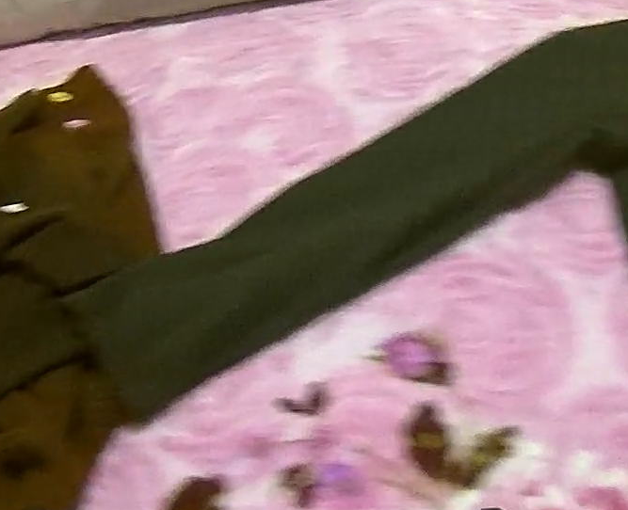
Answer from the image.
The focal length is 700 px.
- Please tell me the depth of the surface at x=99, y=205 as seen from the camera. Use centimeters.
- 51.6 centimeters.
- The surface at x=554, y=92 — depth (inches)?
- 22.7 inches.
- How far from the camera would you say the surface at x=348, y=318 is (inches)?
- 18.6 inches.
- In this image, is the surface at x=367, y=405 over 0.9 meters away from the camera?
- No.
